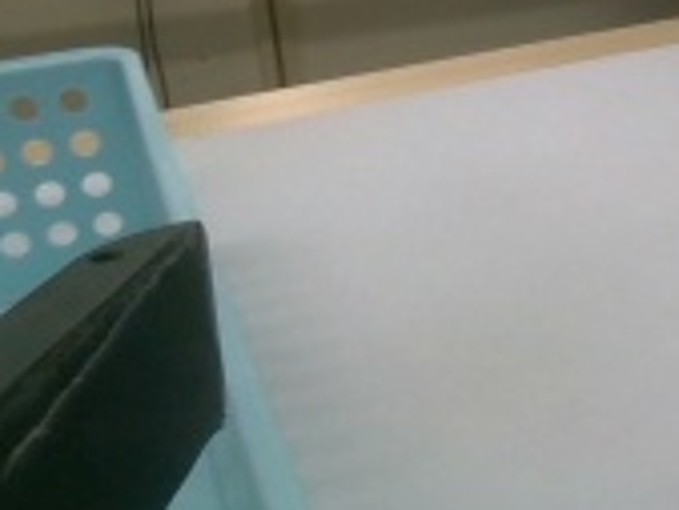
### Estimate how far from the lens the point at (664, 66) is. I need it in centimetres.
48.1 cm

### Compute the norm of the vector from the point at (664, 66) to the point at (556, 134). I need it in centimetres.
11.7 cm

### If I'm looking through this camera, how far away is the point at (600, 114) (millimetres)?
434 mm

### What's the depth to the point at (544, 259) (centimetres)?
32.2 cm

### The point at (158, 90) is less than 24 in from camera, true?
No

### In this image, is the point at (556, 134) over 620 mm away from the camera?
No

